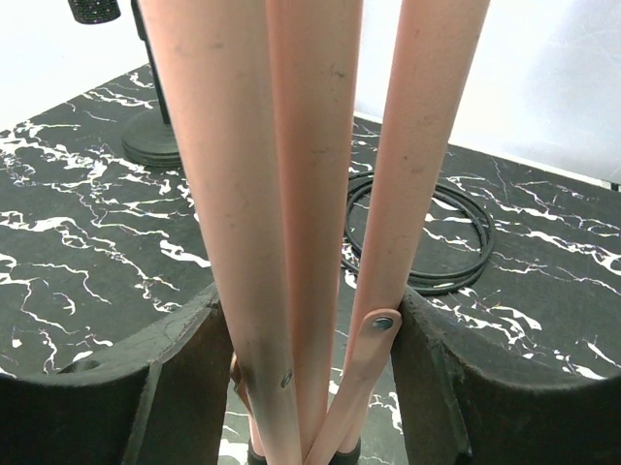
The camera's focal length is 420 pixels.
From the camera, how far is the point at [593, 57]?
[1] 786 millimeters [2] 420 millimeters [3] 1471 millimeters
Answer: [2] 420 millimeters
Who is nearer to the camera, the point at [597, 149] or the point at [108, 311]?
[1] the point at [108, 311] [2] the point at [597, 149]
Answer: [1] the point at [108, 311]
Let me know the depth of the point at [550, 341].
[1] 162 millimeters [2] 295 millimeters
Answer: [2] 295 millimeters
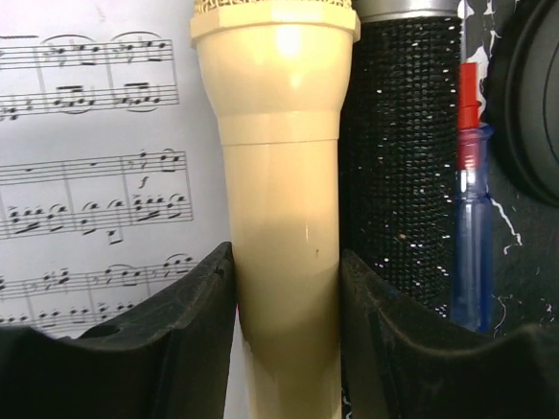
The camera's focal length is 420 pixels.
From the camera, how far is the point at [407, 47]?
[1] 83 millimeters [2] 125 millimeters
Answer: [2] 125 millimeters
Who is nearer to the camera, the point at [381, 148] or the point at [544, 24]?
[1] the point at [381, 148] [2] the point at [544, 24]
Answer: [1] the point at [381, 148]
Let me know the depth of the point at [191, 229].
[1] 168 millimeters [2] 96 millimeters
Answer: [1] 168 millimeters
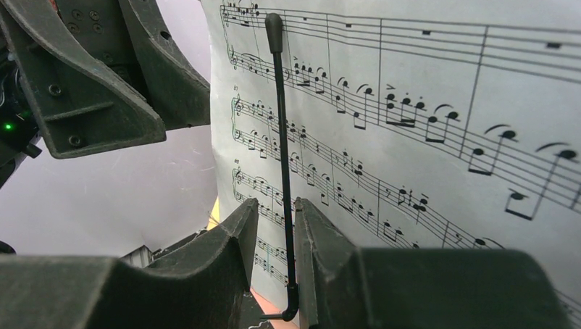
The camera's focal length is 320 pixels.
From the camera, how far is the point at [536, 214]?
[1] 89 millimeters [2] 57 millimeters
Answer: [2] 57 millimeters
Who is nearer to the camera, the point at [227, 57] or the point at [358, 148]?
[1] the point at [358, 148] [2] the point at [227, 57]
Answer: [1] the point at [358, 148]
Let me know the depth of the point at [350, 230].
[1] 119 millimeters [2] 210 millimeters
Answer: [1] 119 millimeters
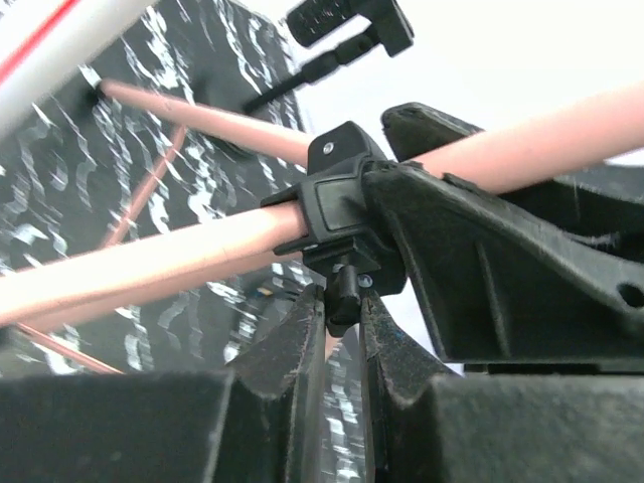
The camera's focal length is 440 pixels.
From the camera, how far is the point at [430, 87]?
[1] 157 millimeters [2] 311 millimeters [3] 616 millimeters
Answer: [3] 616 millimeters
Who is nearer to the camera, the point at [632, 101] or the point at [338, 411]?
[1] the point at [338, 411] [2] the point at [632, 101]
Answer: [2] the point at [632, 101]
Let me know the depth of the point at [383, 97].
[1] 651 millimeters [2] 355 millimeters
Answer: [1] 651 millimeters
